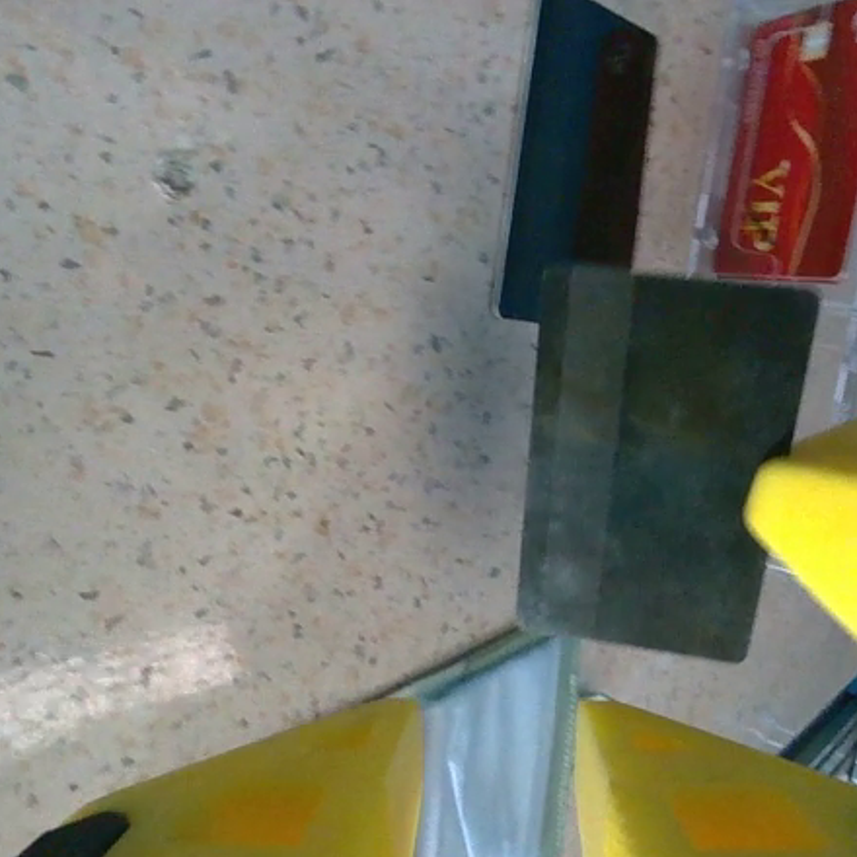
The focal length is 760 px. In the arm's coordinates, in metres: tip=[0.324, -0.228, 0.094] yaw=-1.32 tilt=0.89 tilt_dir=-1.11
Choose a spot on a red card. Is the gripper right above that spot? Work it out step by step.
Red card: pixel (819, 65)
Spot straight below the gripper: (164, 552)
Gap right in the picture ≈ 0.216 m
Gap up in the picture ≈ 0.108 m
Picture right, in the arm's axes = (cos(yaw), sin(yaw)) = (cos(-1.32), sin(-1.32)) = (0.248, -0.969)
Picture up, in the arm's axes = (-sin(yaw), cos(yaw)) = (0.969, 0.248)
Move = gap right × picture right + gap up × picture up = 0.216 × (0.248, -0.969) + 0.108 × (0.969, 0.248) = (0.158, -0.183) m
Target = tip + move = (0.324, -0.228) + (0.158, -0.183) = (0.482, -0.411) m
Distance to move = √(0.158² + (-0.183)²) = 0.242 m
Lined up (within 0.02 m)? 0.242 ≥ 0.02, so no
